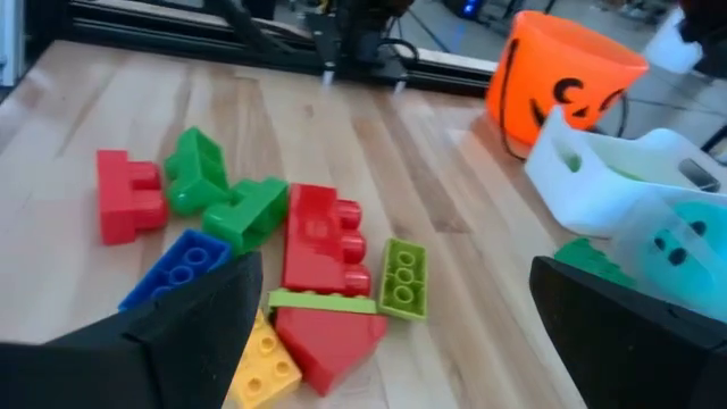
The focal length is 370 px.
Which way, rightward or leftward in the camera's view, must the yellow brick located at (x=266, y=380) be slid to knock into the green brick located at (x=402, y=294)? rightward
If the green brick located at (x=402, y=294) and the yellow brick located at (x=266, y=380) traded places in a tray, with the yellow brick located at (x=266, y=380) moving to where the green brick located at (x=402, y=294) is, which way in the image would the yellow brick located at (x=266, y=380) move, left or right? right
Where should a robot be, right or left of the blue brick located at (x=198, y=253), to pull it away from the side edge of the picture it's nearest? right
